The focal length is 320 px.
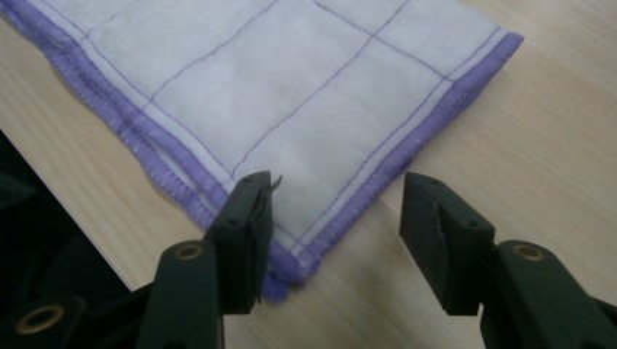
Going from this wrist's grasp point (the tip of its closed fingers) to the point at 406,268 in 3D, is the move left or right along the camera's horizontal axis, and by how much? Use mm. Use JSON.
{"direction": "right", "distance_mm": 26}

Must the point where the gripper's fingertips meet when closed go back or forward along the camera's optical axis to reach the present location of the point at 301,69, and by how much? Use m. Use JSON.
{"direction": "forward", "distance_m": 0.027}

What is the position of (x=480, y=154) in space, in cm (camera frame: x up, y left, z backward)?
(0.8, -6.9, -12.6)

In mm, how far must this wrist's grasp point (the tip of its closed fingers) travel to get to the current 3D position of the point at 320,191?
8

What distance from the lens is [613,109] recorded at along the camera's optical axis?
0.438 ft

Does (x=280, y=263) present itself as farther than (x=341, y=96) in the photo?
No

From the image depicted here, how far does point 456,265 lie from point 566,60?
133 millimetres

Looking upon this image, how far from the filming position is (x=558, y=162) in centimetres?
12.5

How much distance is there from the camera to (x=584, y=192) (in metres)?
0.120

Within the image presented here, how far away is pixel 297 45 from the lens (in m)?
0.144

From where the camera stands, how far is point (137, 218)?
0.382 feet

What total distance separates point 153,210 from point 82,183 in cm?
3.1

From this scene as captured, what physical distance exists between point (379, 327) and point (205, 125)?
99mm

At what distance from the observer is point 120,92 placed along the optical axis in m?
0.133

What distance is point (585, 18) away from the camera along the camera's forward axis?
5.99 inches

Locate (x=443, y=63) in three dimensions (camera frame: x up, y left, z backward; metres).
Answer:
(0.050, -0.060, -0.140)

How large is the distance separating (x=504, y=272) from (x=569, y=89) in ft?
0.399

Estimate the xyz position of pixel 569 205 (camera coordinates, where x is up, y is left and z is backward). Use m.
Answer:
(-0.012, -0.099, -0.118)

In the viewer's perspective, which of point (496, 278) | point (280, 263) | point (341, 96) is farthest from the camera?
point (341, 96)

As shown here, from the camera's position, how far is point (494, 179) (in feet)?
0.400

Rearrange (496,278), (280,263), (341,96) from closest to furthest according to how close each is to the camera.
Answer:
(496,278)
(280,263)
(341,96)

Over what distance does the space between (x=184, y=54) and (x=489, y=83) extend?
136mm

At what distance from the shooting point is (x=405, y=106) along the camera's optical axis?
5.24 inches

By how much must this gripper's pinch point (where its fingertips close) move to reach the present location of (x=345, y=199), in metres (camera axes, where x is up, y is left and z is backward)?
(-0.003, -0.005, -0.006)

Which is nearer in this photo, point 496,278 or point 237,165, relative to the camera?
point 496,278

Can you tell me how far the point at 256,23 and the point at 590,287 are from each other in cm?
16.8
